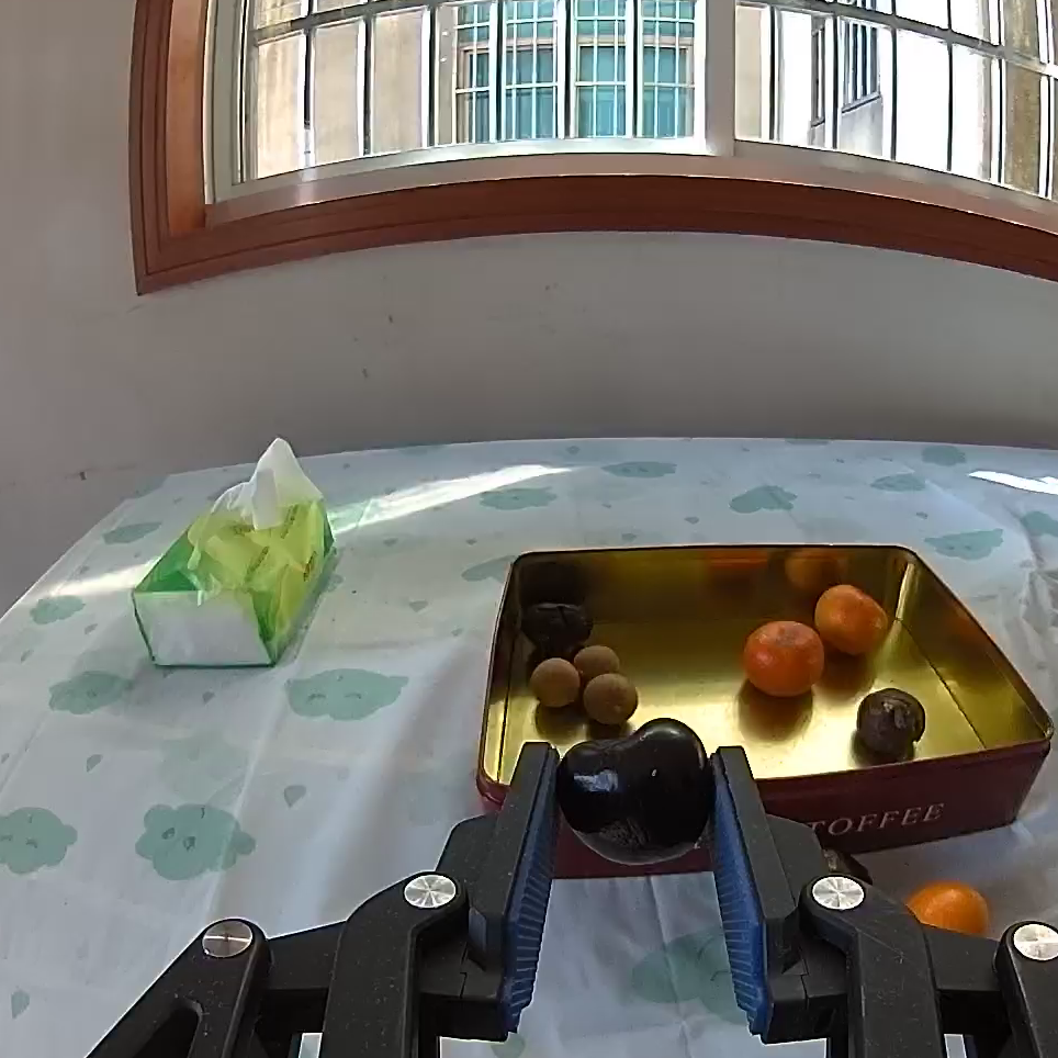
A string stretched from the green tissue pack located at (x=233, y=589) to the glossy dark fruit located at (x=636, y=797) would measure 31.8 cm.
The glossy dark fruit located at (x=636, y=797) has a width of 2.6 cm.
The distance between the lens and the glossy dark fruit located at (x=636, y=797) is 11.0 cm.
